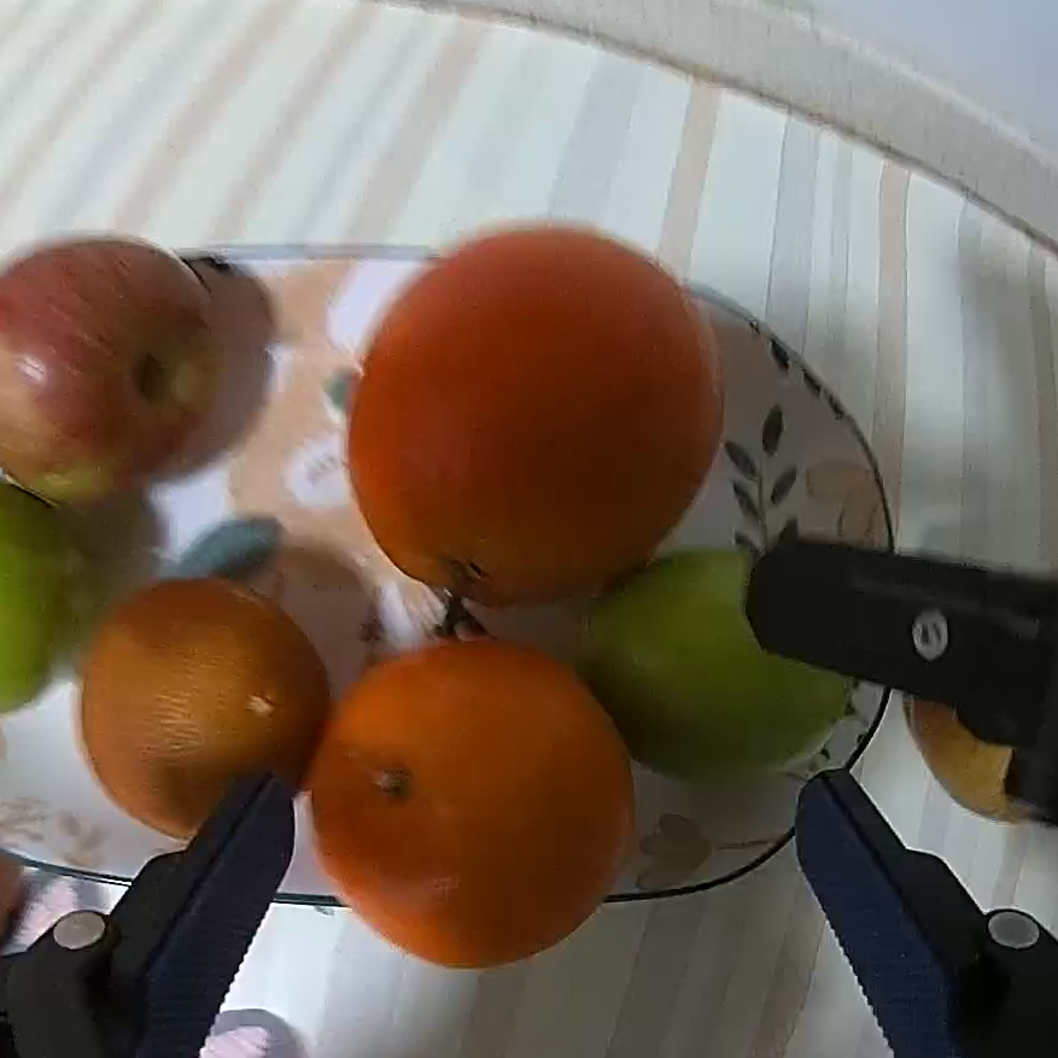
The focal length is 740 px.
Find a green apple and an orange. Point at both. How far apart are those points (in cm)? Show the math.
Green apple: pixel (700, 705), depth ≈ 13.8 cm
Orange: pixel (472, 802), depth ≈ 11.5 cm
Gap across the image ≈ 4.3 cm
Depth gap = 13.8 - 11.5 = 2.3 cm
Distance = sqrt(gap across the image^2 + depth gap^2) = sqrt(4.3^2 + 2.3^2) = 4.9 cm
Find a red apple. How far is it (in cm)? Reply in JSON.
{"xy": [83, 362], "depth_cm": 11.9}
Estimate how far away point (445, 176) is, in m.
0.213
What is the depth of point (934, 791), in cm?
20.3
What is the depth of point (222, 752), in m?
0.122
